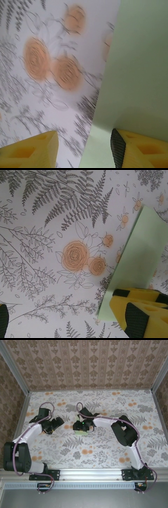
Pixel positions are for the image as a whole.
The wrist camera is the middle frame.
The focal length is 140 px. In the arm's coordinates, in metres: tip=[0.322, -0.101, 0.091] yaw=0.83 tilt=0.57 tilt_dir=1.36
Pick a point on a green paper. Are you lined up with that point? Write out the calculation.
Green paper: at (142, 257)
Where the gripper would land: (32, 278)
Gap right in the image ≈ 0.196 m
Gap up in the image ≈ 0.003 m
Image right, in the arm's axes = (cos(yaw), sin(yaw)) = (cos(0.83), sin(0.83)) = (0.675, 0.738)
Image up, in the arm's axes = (-sin(yaw), cos(yaw)) = (-0.738, 0.675)
Move = gap right × image right + gap up × image up = 0.196 × (0.675, 0.738) + 0.003 × (-0.738, 0.675) = (0.130, 0.147) m
Goal = tip + move = (0.322, -0.101) + (0.130, 0.147) = (0.452, 0.046) m
Distance to move = √(0.130² + 0.147²) = 0.196 m
Lined up (within 0.02 m)? 0.196 ≥ 0.02, so no
